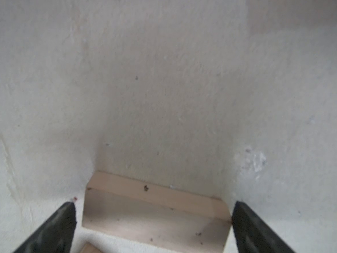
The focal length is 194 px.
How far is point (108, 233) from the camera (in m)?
0.10
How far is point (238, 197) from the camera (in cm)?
10.7
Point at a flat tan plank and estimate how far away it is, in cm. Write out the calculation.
Location: (150, 225)
Edge pixels: (84, 199), (229, 233)
Apparent size = sqrt((229 - 84)^2 + (233 - 199)^2) = 149 px
True size ≈ 7.4 cm
Depth = focal length * true size / apparent size = 194 * 7.4 / 149 = 9.6 cm
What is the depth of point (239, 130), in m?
0.10
